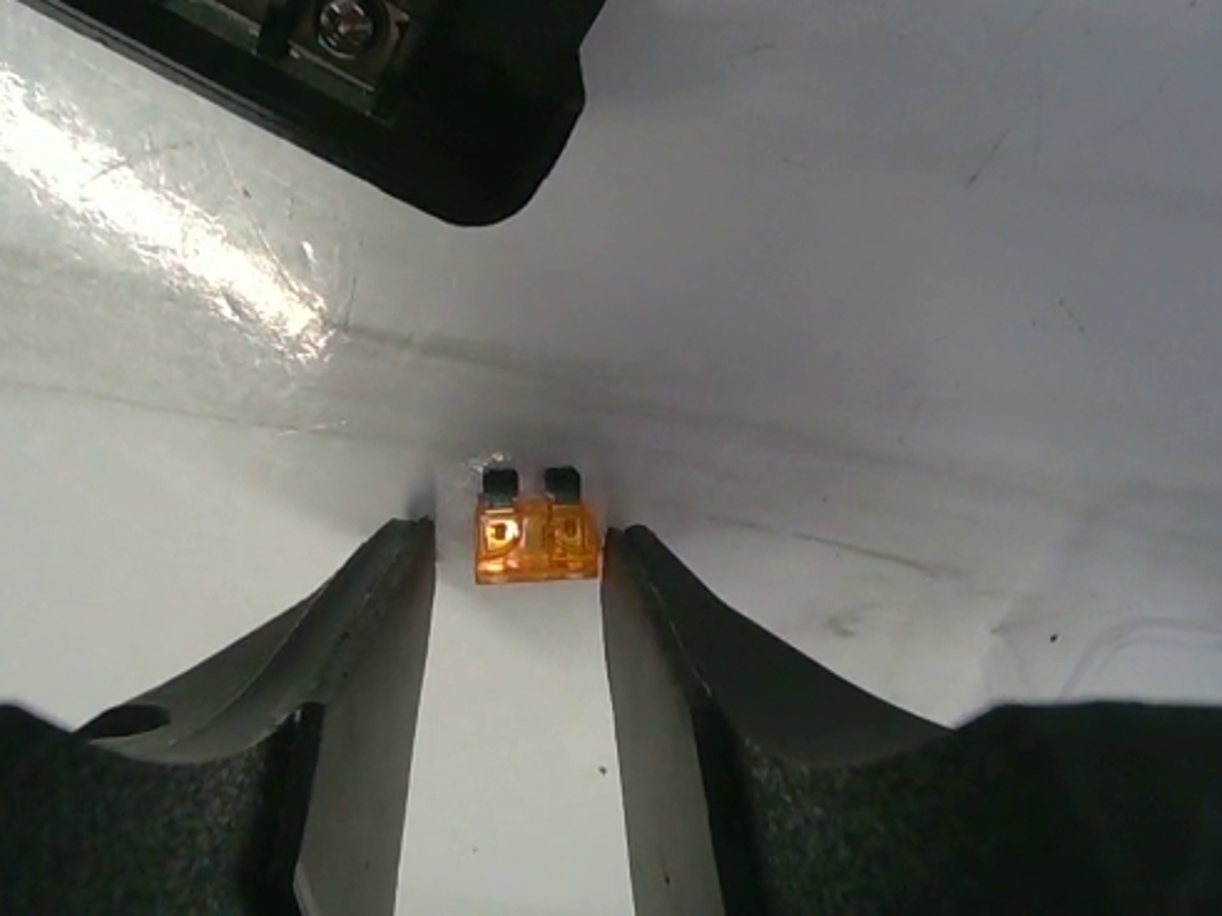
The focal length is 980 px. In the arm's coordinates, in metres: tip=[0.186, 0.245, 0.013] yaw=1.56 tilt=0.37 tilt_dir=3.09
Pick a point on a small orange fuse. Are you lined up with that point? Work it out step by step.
Small orange fuse: at (531, 541)
Where the gripper would land: (497, 543)
Offset right in the image ≈ 0.005 m
Offset up in the image ≈ 0.005 m
Image right, in the arm's axes = (cos(yaw), sin(yaw)) = (cos(1.56), sin(1.56)) = (0.011, 1.000)
Image up, in the arm's axes = (-sin(yaw), cos(yaw)) = (-1.000, 0.011)
Move = offset right × image right + offset up × image up = 0.005 × (0.011, 1.000) + 0.005 × (-1.000, 0.011) = (-0.005, 0.005) m
New position = tip + move = (0.186, 0.245) + (-0.005, 0.005) = (0.181, 0.250) m
Length of the move = √((-0.005)² + 0.005²) = 0.007 m
Lined up (within 0.02 m)? 0.007 < 0.02, so yes
